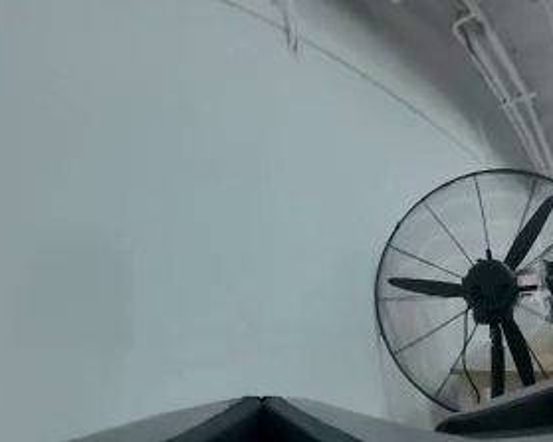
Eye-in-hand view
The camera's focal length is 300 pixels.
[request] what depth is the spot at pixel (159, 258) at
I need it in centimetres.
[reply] The spot at pixel (159, 258) sits about 62.9 cm away.
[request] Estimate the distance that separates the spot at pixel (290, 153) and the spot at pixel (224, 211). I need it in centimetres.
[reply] Roughly 34.4 cm in a straight line.
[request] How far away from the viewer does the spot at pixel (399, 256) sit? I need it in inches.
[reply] About 41.2 in from the camera.
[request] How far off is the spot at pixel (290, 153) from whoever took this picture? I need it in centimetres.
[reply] Approximately 98.5 cm.
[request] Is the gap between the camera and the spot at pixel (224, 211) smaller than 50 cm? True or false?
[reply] False.
